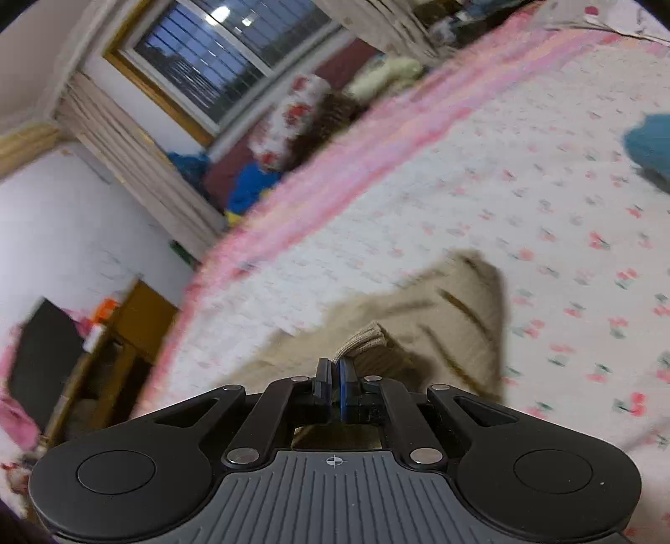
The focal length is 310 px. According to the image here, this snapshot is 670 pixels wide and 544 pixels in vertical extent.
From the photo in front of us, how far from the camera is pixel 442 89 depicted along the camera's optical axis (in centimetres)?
60.6

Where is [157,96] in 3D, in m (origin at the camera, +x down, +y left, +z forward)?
(-1.493, 1.379, 1.786)

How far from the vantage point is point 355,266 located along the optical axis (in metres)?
0.390

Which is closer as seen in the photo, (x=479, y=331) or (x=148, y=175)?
(x=479, y=331)

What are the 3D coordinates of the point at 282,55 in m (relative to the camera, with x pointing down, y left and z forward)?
(-1.683, 0.381, 1.760)

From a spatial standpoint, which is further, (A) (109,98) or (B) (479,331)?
(A) (109,98)

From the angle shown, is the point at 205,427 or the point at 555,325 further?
the point at 555,325

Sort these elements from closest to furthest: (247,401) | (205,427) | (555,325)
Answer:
(205,427) → (247,401) → (555,325)

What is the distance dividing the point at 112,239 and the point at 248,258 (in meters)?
1.803

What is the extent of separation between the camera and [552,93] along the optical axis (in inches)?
12.20

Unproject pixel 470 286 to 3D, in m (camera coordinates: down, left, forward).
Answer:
(-0.002, -0.088, 0.191)

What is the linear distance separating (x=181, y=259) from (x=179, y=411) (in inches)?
101.78

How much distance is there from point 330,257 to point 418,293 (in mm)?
224

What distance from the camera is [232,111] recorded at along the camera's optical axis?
2.028 m

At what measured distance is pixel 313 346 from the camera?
0.309 metres

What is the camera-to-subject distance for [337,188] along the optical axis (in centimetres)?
63.6

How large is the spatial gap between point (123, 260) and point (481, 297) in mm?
2344

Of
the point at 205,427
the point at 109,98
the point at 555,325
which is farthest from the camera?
the point at 109,98

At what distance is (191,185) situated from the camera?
2101 mm

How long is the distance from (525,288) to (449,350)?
0.263ft

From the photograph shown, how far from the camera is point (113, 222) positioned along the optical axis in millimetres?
1895

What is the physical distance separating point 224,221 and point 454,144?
6.809 feet

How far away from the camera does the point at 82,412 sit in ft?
2.850
